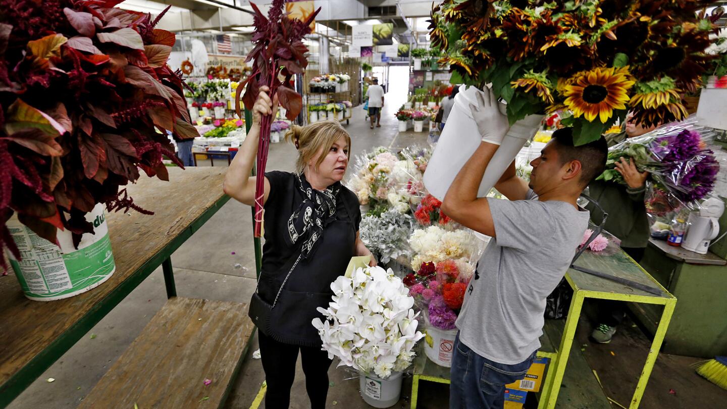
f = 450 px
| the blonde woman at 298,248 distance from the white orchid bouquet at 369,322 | 0.39 metres |
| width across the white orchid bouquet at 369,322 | 0.41 metres |
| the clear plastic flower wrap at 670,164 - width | 0.41 metres |
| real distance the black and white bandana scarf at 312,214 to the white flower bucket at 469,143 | 0.66 metres |
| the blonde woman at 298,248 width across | 0.42 metres |
